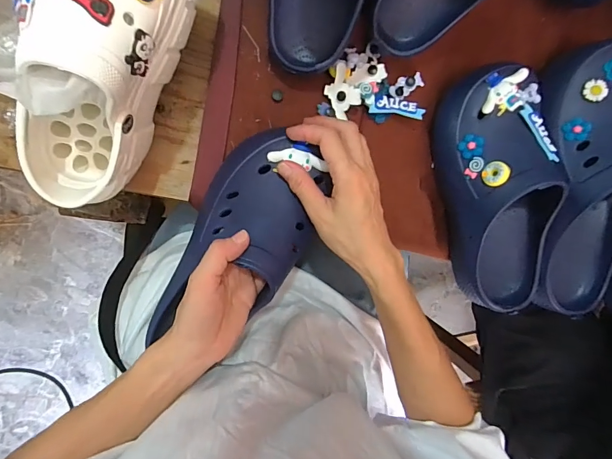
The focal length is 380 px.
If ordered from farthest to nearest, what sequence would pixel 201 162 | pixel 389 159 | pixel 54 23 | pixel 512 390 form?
1. pixel 512 390
2. pixel 389 159
3. pixel 201 162
4. pixel 54 23

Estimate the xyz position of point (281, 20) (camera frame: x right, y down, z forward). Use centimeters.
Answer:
(-2.5, -20.7, 37.8)

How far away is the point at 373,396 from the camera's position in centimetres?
50.5

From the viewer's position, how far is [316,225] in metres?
0.34

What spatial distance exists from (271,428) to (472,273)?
0.27 m

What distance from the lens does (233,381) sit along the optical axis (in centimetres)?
35.4

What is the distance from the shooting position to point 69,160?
13.32 inches

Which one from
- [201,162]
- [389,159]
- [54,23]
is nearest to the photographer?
[54,23]

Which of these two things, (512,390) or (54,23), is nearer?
(54,23)

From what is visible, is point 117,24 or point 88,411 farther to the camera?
point 88,411

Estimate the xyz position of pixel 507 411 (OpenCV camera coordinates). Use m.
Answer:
(0.283, 0.255, 0.539)

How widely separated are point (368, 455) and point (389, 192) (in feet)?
0.88

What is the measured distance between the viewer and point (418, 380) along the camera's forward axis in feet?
1.21

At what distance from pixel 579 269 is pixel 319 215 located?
335 millimetres

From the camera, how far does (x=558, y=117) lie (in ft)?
1.40

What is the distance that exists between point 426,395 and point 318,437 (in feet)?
0.42

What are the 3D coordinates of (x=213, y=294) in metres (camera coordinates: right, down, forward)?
(-0.073, 0.051, 0.300)

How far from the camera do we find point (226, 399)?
32.5 cm

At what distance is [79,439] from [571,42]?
666 mm

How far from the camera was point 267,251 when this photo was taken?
0.33m

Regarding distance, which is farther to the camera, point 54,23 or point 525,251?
point 525,251

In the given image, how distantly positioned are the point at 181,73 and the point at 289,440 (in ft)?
1.18

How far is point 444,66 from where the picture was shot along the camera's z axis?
1.442 ft
